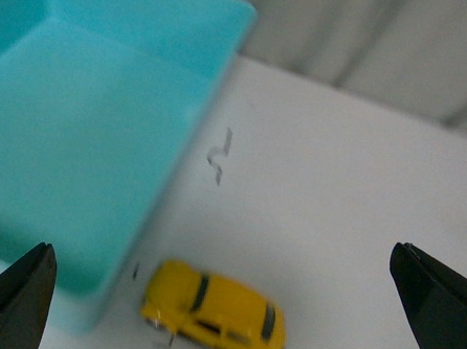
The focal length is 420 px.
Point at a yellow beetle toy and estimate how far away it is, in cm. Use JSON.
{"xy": [213, 315], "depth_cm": 27.5}
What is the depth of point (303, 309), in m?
0.334
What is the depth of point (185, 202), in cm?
38.8
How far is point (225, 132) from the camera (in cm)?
46.0
